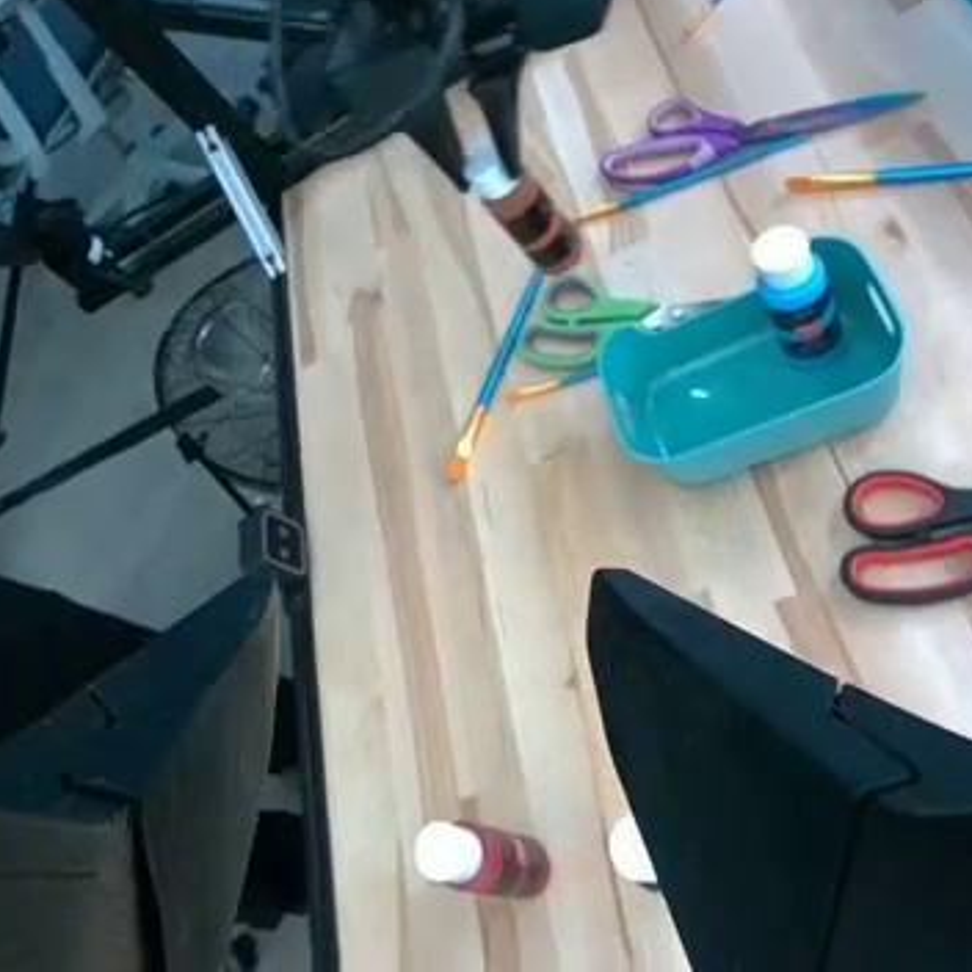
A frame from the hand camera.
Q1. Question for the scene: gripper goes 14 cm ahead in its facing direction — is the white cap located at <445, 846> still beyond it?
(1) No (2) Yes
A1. 2

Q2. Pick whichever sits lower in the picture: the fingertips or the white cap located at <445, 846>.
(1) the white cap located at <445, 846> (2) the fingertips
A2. 1

